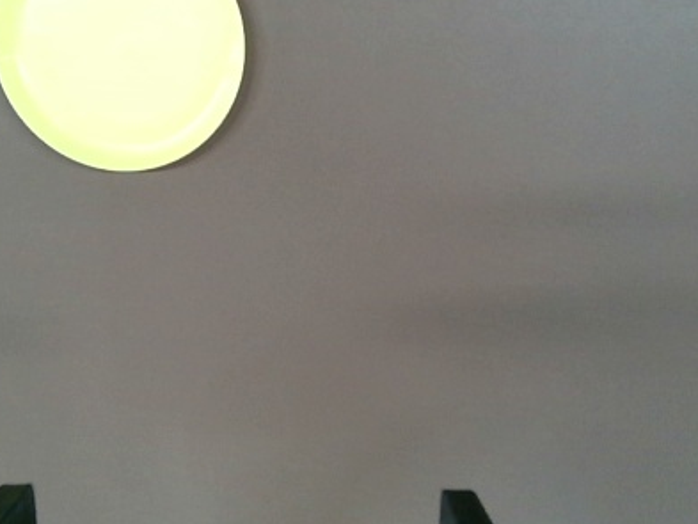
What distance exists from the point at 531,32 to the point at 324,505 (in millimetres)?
445

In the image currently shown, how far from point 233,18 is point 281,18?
3.7cm

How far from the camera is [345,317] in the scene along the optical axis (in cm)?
58.7

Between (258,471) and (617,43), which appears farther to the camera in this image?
(258,471)

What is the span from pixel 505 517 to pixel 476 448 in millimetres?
82

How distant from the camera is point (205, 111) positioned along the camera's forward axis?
0.518 metres

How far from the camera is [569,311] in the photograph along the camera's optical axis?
0.607 metres

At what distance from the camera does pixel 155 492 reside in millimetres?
618

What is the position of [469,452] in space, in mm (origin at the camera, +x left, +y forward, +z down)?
(-109, 638, 173)

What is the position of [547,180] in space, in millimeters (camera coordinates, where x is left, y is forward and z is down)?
(-159, 570, -66)

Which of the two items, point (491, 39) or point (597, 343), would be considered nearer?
point (491, 39)

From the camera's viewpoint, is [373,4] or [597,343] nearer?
[373,4]

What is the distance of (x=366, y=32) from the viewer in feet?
1.708

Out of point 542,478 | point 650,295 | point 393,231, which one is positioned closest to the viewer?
point 393,231

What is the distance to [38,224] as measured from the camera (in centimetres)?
53.5

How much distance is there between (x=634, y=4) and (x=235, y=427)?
472 mm

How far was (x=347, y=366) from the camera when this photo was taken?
0.601 meters

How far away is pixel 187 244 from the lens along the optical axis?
0.553m

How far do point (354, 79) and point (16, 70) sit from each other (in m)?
0.254

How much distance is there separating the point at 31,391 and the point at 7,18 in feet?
1.012

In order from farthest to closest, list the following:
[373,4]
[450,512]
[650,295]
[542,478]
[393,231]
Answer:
1. [542,478]
2. [650,295]
3. [393,231]
4. [373,4]
5. [450,512]

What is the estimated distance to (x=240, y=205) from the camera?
0.549 metres

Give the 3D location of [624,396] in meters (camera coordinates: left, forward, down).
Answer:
(-0.245, 0.637, 0.121)
